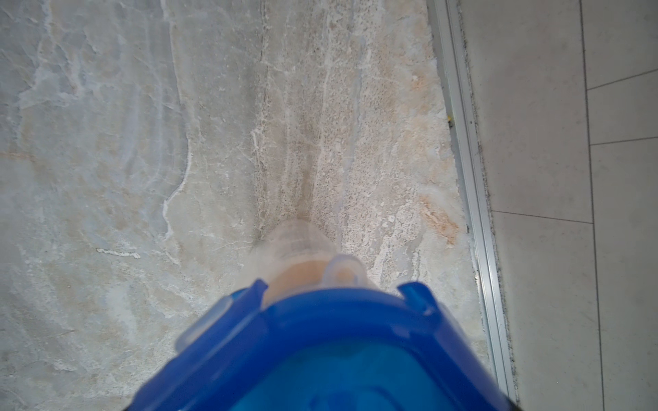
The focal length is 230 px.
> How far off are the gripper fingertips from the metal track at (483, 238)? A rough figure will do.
27 cm in a straight line.
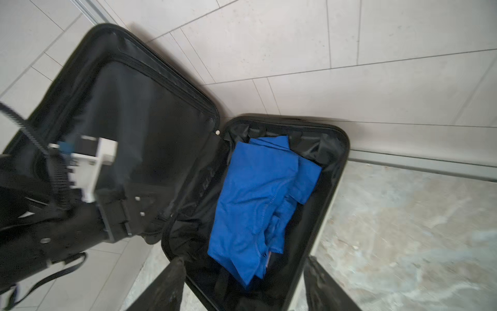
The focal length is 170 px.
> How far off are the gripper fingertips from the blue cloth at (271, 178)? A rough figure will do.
30 cm in a straight line.
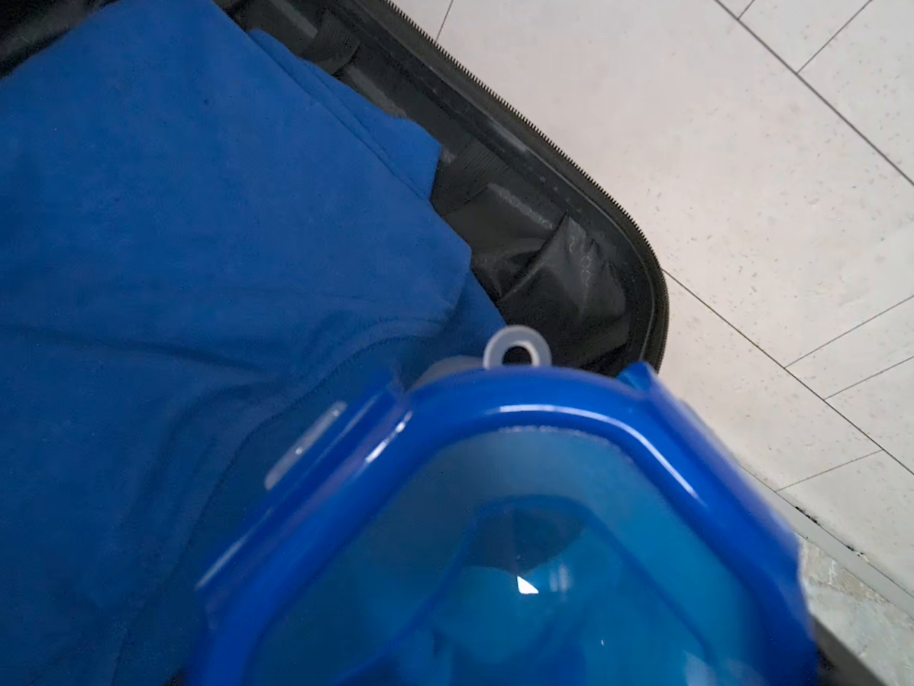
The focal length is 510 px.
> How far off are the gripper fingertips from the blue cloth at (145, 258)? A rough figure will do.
16 cm in a straight line.
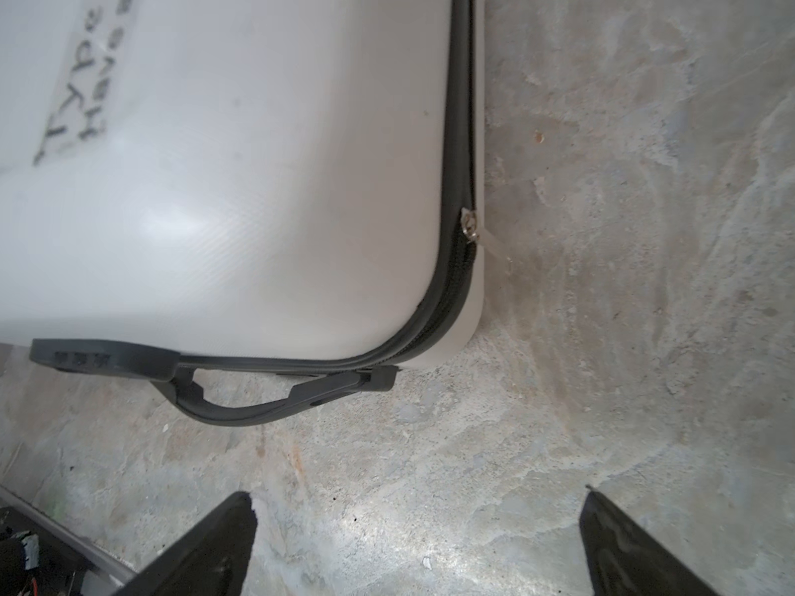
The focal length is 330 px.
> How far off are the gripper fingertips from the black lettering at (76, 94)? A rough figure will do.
13 cm in a straight line.
